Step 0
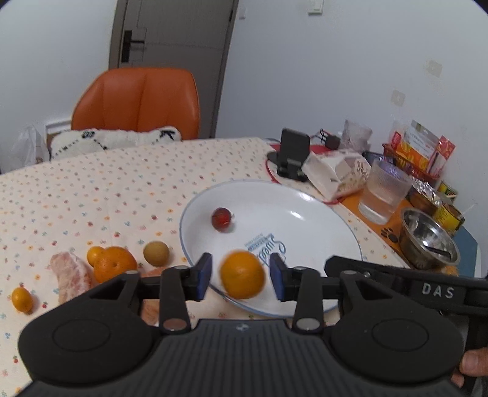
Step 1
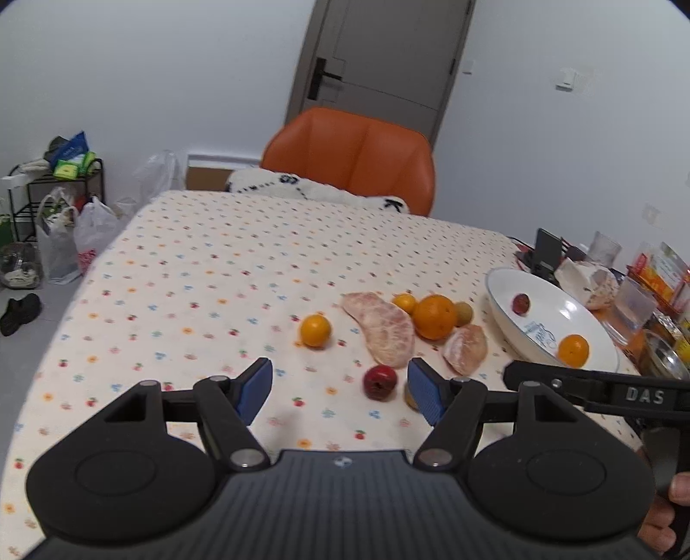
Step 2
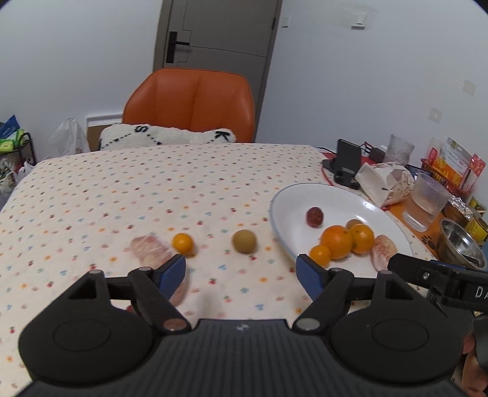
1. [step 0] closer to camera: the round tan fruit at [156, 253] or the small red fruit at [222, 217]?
Looks like the round tan fruit.
